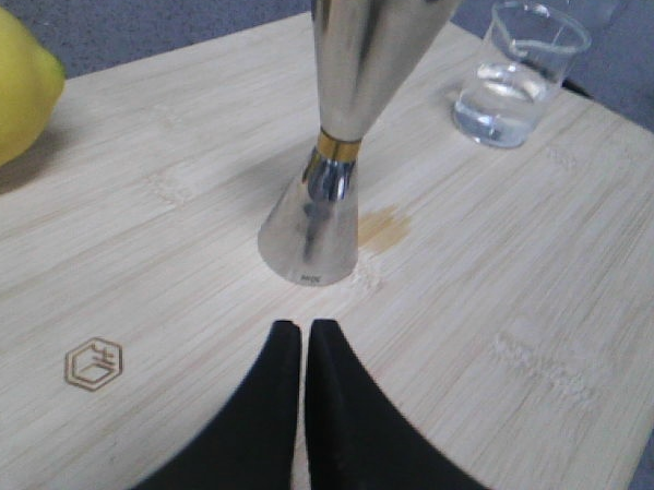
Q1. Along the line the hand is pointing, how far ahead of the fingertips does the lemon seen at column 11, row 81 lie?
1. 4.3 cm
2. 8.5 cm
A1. 2

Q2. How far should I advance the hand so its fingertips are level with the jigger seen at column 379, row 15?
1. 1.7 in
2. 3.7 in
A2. 1

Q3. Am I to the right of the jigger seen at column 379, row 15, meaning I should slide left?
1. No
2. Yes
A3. 1

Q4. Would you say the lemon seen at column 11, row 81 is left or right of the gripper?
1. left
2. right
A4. 1

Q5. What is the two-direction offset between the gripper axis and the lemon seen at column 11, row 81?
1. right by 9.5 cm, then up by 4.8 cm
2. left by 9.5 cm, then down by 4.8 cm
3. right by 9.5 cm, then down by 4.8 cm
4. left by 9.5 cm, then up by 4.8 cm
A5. 4

